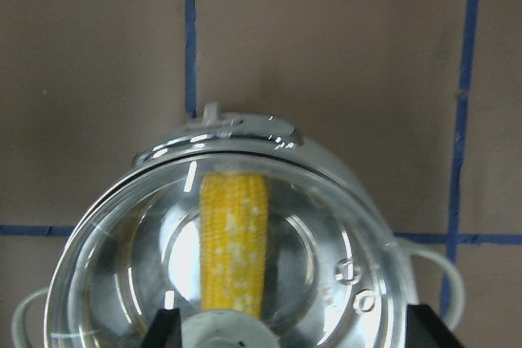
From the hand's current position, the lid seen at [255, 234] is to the left.
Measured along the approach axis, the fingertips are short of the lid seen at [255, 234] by 16.6cm.
